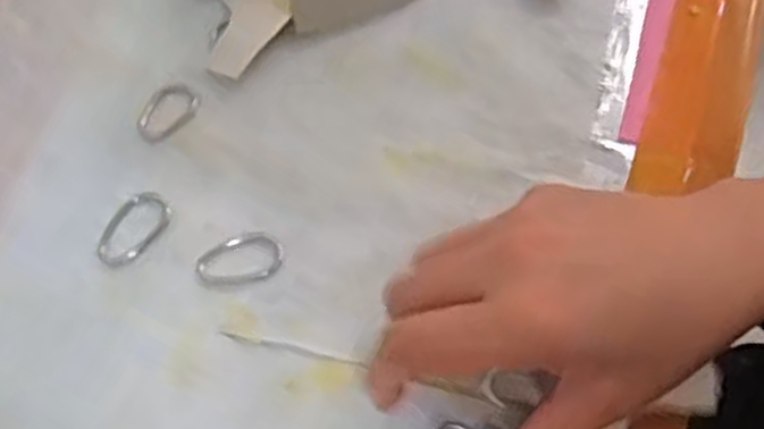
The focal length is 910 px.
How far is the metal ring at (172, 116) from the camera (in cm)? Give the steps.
Opposite edges: (138, 135), (194, 90)
Actual span ~ 3.0 cm
Span in the image = sqrt((194 - 138)**2 + (135 - 90)**2) = 72 px
Distance = focal length * actual span / span in the image = 910 * 3.0 / 72 = 37.9 cm
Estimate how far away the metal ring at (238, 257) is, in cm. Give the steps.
Opposite edges: (194, 270), (282, 251)
Actual span ~ 3.6 cm
Span in the image = sqrt((282 - 194)**2 + (270 - 251)**2) = 90 px
Distance = focal length * actual span / span in the image = 910 * 3.6 / 90 = 36.4 cm
